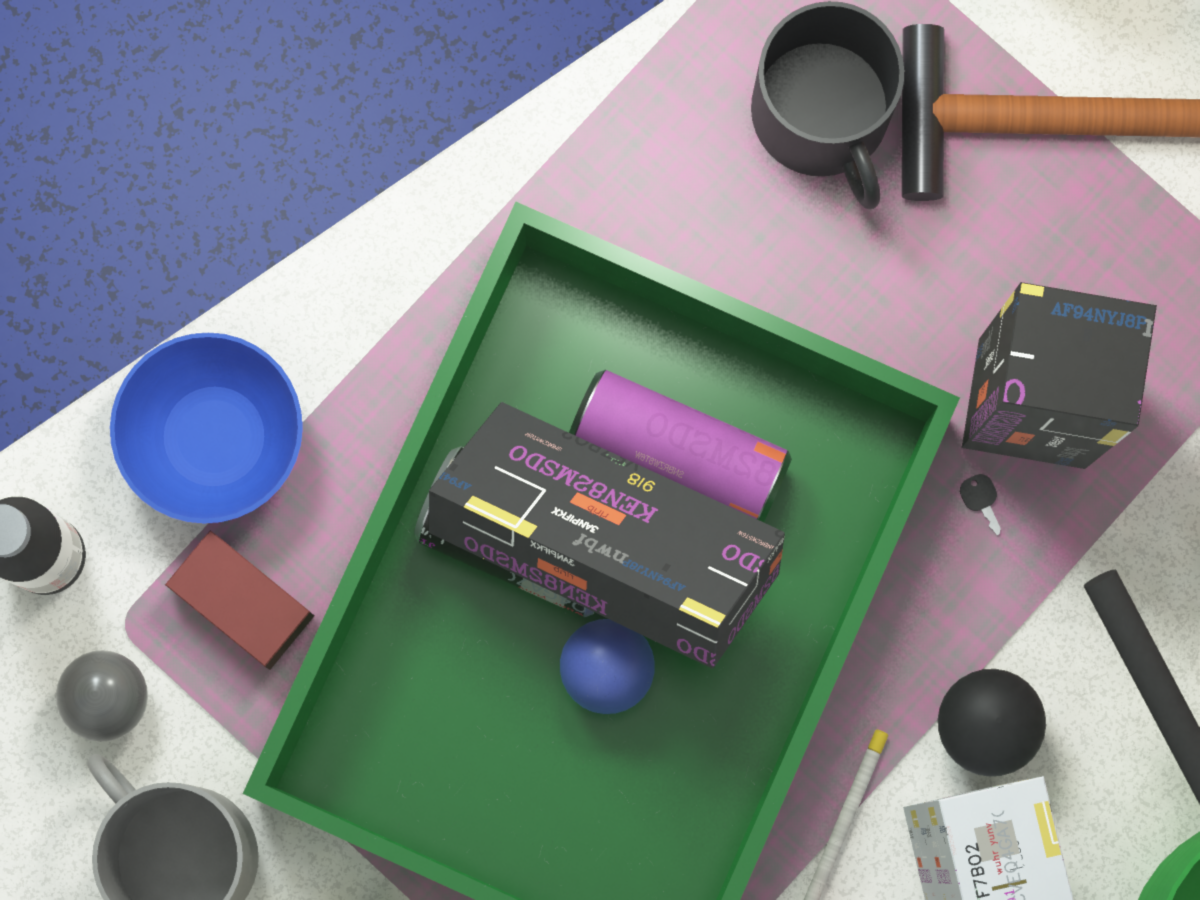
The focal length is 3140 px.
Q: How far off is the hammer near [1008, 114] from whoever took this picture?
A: 2.00 m
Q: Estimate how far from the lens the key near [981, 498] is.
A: 1.99 m
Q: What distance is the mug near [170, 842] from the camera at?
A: 1.96 m
